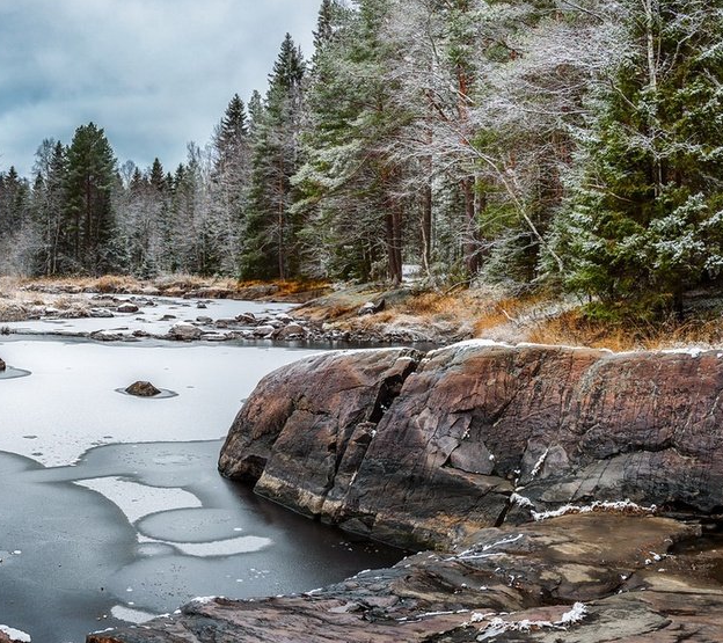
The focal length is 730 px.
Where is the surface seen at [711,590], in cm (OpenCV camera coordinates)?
(211, 161, 462)

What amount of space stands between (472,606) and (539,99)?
45.9 feet

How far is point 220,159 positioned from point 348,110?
27.4 m

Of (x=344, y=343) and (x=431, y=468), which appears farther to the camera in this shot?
(x=344, y=343)

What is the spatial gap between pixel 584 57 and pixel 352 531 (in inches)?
424

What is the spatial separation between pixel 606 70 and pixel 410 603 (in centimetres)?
1180

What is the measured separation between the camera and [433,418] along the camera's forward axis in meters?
7.55

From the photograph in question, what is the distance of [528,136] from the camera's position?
1897cm

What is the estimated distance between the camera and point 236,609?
471 cm

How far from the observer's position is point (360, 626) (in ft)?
14.2

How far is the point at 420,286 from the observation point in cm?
2695

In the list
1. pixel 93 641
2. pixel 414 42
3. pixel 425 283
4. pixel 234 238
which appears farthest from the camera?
pixel 234 238

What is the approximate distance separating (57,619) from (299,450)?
140 inches

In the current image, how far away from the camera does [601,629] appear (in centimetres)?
395

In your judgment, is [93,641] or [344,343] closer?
[93,641]

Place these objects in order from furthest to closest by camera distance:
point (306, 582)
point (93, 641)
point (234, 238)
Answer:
point (234, 238)
point (306, 582)
point (93, 641)

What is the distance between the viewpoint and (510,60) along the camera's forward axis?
816 inches

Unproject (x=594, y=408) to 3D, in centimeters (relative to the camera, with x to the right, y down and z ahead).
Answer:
(220, 81, 708)

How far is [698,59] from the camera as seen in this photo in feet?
42.0

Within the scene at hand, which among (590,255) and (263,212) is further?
(263,212)

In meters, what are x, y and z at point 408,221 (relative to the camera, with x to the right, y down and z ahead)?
(2.17, -4.65, 33.89)

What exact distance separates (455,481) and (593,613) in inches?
118

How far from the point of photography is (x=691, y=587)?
4.68 meters
